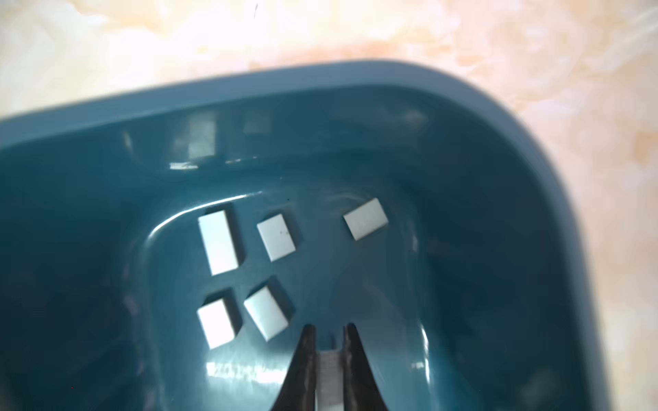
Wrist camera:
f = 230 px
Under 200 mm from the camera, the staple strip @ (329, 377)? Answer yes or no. Yes.
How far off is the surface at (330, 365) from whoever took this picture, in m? 0.08 m.
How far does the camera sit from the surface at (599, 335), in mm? 56 mm.
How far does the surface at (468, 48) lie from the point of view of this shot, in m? 0.12 m.
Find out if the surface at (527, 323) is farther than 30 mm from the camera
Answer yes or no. Yes.
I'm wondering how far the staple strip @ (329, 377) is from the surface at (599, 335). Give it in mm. 74 mm.
